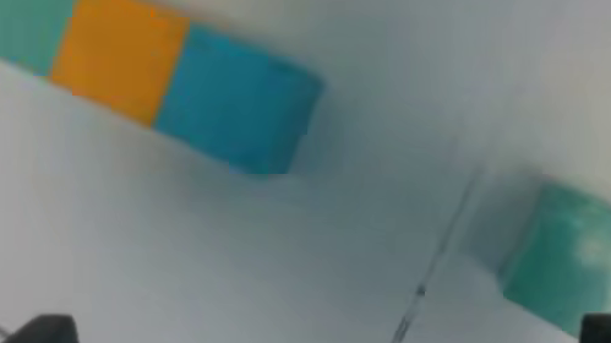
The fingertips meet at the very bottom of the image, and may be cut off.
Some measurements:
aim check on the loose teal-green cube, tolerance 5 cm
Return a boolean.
false
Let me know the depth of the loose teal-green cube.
It's 21.3 cm away.
